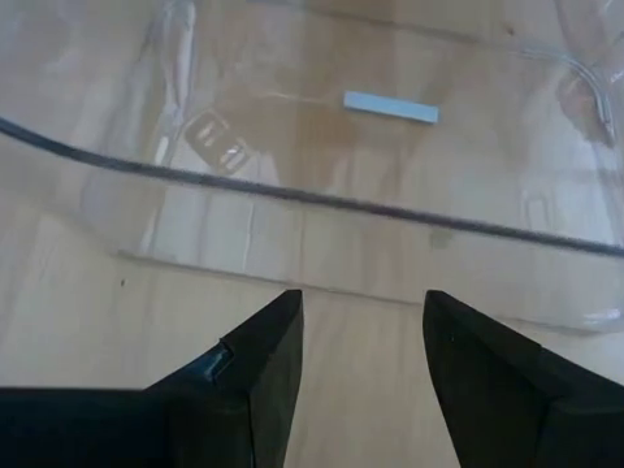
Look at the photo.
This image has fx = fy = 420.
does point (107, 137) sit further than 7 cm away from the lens yes
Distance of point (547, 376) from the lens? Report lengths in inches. That's 2.4 in.
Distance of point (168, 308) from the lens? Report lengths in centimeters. Depth: 15.3 cm.
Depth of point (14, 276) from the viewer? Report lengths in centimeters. Maybe 15.1 cm.
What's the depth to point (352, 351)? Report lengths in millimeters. I'd estimate 153 mm.
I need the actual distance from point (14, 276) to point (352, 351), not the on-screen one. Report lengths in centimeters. About 12.6 cm, straight-line.
